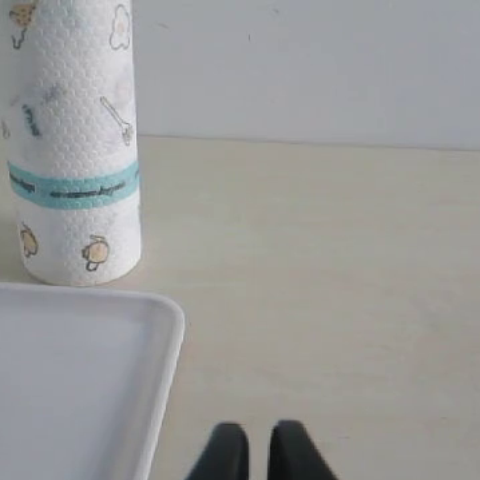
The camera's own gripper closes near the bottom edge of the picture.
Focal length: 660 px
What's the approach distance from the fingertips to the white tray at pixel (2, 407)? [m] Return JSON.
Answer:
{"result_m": 0.210}
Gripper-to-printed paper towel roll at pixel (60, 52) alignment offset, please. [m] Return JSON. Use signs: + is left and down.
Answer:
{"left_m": 0.108, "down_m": -0.068}
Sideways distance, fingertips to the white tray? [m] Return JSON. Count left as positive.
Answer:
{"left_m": 0.138}
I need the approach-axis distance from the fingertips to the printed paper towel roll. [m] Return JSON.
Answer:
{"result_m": 0.286}
